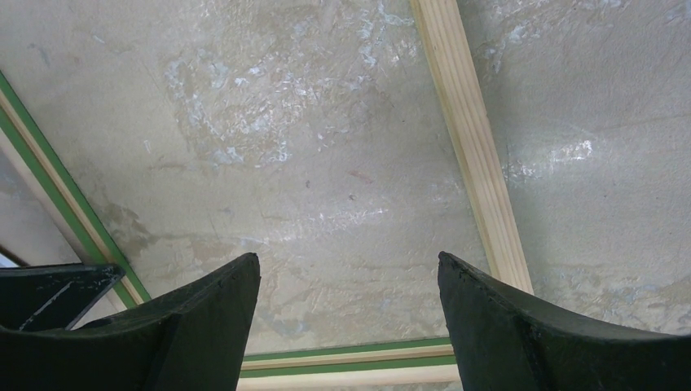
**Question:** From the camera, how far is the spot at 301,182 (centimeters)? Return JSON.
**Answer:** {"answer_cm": 23.1}

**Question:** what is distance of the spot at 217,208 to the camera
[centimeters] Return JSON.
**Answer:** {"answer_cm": 25.9}

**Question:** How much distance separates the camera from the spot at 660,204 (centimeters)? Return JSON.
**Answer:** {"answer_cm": 17.9}

